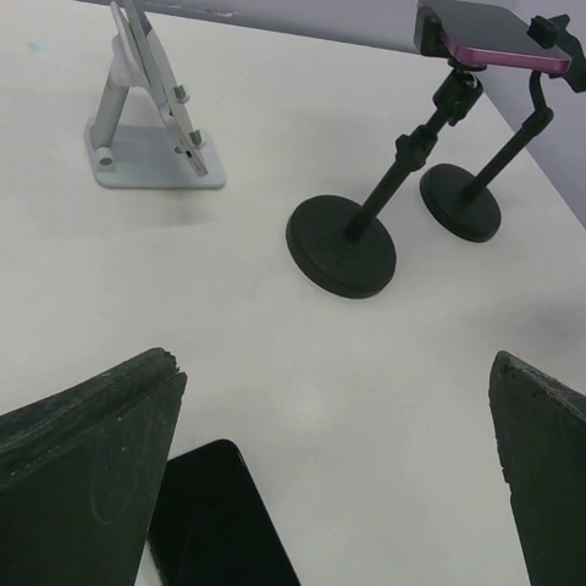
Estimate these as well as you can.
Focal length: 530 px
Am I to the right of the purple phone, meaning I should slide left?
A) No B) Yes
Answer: A
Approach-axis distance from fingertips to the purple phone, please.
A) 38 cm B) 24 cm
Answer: B
